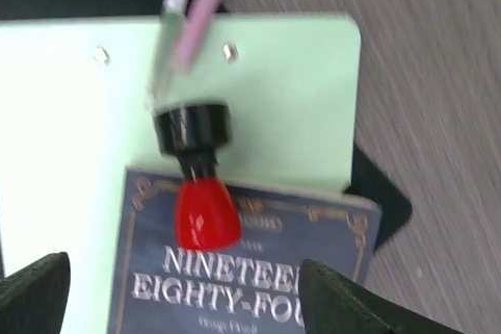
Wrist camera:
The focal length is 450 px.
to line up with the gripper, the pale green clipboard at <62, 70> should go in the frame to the right.
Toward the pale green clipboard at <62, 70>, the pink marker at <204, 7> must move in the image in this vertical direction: down.
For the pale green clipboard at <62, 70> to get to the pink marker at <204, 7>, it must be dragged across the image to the right.
